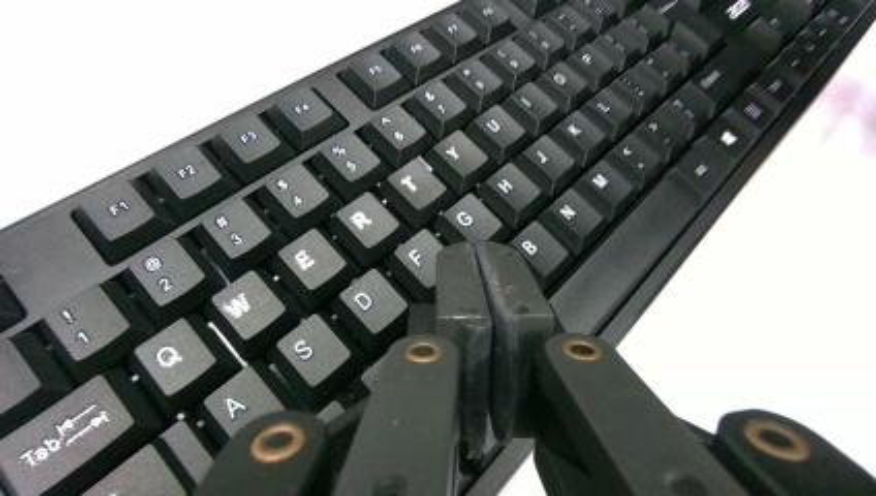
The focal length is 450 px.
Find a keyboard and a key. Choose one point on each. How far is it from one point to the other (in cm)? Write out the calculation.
Keyboard: at (83, 273), depth: about 10.8 cm
Key: at (96, 329), depth: about 10.0 cm
Difference across the image: about 1.5 cm
Depth difference = 10.8 - 10.0 = 0.8 cm
Straight-line distance = sqrt(difference across the image^2 + depth difference^2) = sqrt(1.5^2 + 0.8^2) = 1.7 cm
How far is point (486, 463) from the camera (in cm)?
10.1
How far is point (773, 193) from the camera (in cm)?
18.9
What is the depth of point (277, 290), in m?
0.113
